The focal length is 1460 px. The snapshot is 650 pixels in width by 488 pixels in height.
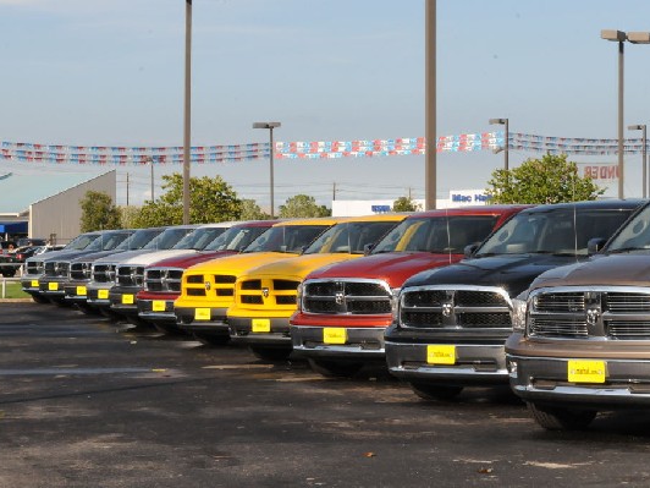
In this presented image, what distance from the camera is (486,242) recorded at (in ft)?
47.8

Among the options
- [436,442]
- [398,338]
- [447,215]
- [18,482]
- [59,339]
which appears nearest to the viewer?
[18,482]

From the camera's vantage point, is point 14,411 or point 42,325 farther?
point 42,325

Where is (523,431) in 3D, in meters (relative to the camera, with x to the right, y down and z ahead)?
(1.60, 1.50, 11.74)

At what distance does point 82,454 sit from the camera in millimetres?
10589

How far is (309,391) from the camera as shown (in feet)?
48.8

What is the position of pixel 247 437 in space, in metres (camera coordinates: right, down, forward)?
(-0.61, 1.51, 11.39)

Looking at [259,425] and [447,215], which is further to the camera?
[447,215]

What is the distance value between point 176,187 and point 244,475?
48126 millimetres

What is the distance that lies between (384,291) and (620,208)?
8.26ft

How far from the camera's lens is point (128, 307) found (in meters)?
24.4

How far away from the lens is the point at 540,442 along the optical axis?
36.3ft

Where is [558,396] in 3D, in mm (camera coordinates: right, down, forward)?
(1729, 1128, 10786)

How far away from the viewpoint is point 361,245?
18515 mm

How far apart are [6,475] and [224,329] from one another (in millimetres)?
9934

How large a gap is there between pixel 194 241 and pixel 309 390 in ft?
34.9

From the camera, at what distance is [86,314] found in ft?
99.9

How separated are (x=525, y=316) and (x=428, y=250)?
4.71 meters

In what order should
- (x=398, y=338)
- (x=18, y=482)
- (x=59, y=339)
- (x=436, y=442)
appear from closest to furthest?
(x=18, y=482), (x=436, y=442), (x=398, y=338), (x=59, y=339)

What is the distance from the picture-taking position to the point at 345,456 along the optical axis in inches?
407

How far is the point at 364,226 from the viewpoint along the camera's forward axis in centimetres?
1881

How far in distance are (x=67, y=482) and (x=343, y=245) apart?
31.4ft

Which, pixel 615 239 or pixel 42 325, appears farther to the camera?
pixel 42 325
